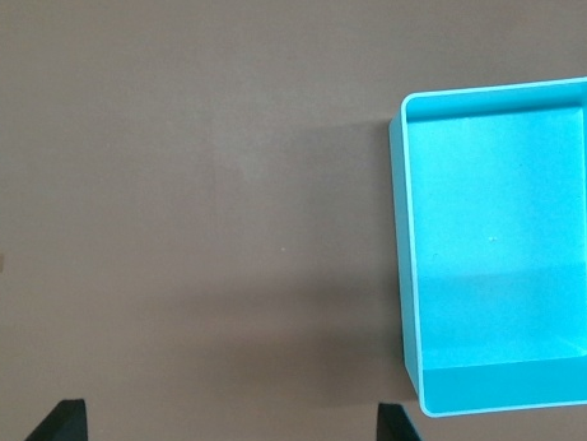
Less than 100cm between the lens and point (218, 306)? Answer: yep
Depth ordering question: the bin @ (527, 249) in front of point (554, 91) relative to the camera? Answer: nope
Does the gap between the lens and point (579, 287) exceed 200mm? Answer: yep
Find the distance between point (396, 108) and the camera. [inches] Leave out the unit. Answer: 22.6
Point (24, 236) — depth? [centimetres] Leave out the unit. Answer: 57.2
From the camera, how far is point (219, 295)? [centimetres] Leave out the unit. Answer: 58.2
